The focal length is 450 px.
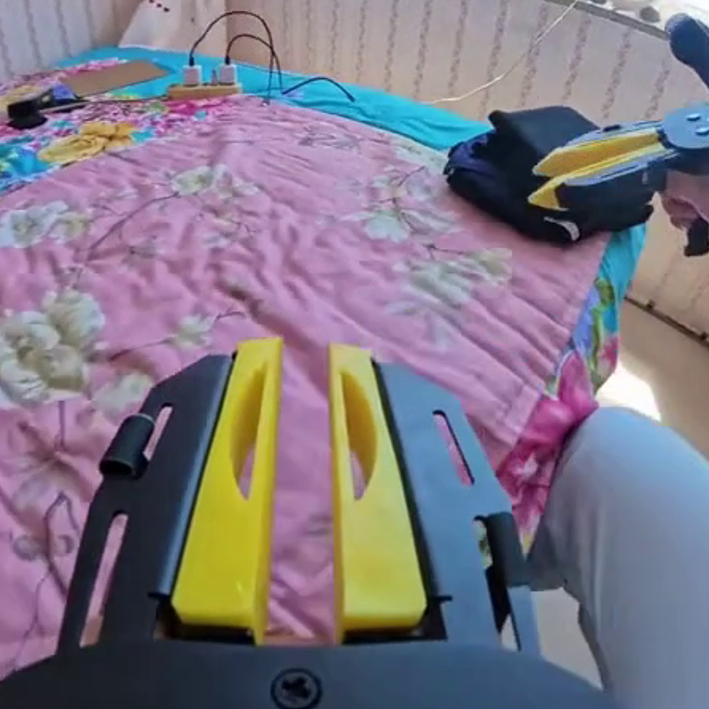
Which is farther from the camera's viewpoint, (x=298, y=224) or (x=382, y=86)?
(x=382, y=86)

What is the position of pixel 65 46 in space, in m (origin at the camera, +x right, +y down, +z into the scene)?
(-1.140, -1.245, 1.297)

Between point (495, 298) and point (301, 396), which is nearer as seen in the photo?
point (301, 396)

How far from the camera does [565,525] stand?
393 mm

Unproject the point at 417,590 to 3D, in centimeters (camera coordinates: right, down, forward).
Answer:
(1.1, 3.8, 6.7)

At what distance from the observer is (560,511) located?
0.405m

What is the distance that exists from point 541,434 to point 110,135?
945 millimetres

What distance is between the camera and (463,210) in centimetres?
64.6

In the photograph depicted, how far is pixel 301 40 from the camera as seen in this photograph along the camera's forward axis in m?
1.560

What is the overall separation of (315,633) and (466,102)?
160.7 cm

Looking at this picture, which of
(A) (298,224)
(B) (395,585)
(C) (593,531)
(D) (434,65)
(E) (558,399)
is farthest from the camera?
(D) (434,65)

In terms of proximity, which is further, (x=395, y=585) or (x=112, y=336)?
(x=112, y=336)

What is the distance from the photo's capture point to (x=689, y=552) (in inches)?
11.14

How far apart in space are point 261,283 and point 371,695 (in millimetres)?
476

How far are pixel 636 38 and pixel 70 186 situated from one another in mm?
1506

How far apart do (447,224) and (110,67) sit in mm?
1320

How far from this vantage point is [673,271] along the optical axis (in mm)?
1322

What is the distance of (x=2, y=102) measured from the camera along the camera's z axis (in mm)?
957

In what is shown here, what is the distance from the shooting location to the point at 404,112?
92.8 cm

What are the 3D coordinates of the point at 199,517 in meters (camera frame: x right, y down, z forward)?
(-0.027, 0.029, 0.073)

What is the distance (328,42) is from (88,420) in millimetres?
1742

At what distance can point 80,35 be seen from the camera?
1318 mm

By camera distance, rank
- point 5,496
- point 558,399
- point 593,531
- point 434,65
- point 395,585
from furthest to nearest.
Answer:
point 434,65 > point 558,399 > point 593,531 > point 5,496 > point 395,585
